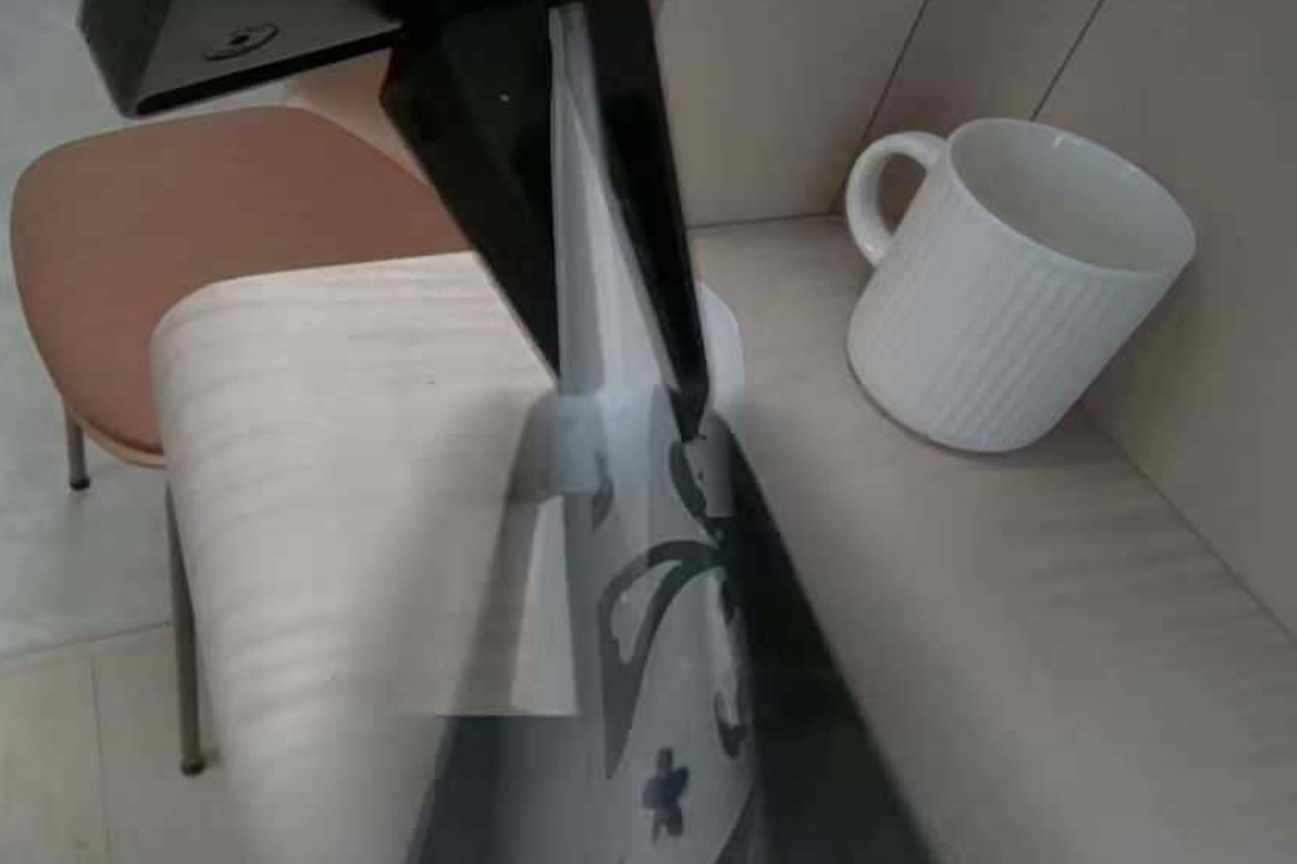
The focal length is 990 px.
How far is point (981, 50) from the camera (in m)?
0.41
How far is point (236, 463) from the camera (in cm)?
33.3
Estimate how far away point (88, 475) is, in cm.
123.0
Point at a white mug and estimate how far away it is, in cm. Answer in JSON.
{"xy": [1037, 250], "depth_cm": 31.7}
